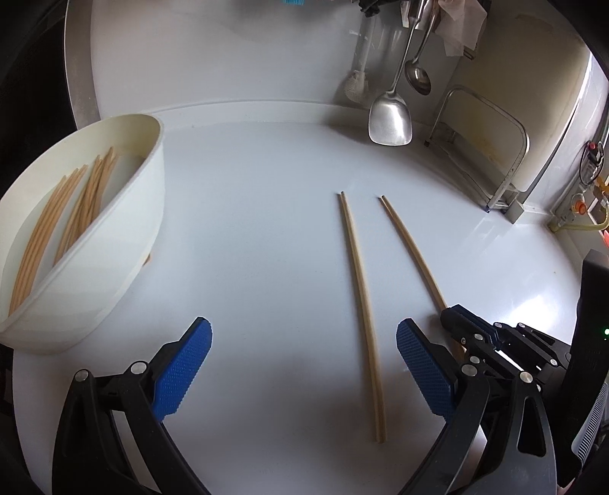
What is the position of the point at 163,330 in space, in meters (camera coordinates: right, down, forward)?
(-0.099, 0.053, 0.136)

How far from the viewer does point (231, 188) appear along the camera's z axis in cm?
23.4

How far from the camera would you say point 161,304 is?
14.7 cm

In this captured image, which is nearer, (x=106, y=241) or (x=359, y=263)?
(x=106, y=241)

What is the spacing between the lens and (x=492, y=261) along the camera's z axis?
23.4cm

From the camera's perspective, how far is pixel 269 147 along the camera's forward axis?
11.71 inches

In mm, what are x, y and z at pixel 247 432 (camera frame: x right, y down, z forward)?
(-34, 106, 108)

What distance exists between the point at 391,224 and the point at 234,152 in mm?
218

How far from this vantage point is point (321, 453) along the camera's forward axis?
4.11 inches

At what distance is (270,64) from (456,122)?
0.37 m

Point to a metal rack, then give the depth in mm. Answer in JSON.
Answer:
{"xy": [491, 152], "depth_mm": 287}

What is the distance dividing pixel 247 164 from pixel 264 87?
179 mm

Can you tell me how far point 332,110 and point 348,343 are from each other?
0.39 metres

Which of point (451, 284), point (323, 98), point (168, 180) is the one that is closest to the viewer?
point (451, 284)

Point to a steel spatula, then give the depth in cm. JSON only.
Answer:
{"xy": [390, 118], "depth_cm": 31.4}

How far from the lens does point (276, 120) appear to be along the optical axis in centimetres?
36.1

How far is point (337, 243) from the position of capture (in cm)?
20.8

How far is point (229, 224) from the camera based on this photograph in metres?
0.20

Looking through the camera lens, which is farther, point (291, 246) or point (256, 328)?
point (291, 246)
